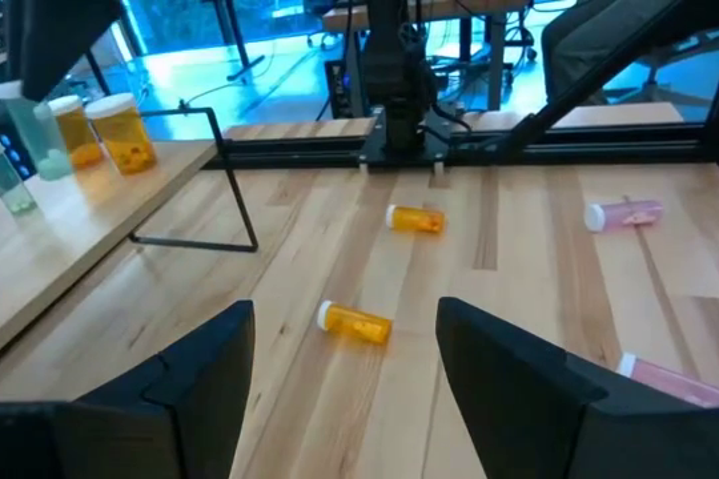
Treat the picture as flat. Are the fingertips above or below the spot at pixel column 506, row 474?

The fingertips appear above the spot at pixel column 506, row 474 in the picture.

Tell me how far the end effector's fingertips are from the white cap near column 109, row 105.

Looks like 367 mm.

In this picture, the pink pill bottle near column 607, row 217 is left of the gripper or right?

I'd say right.

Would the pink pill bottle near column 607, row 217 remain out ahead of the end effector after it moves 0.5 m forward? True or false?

False.

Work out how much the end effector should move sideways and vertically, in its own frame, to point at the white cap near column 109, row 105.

To center the white cap near column 109, row 105 on the tool axis, the gripper moves 189 mm left and 41 mm up.

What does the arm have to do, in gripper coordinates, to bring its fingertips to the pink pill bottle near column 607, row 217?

Go 298 mm right, 69 mm down and 325 mm forward.

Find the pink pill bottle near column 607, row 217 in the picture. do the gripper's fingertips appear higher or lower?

The gripper's fingertips are lower in the picture.

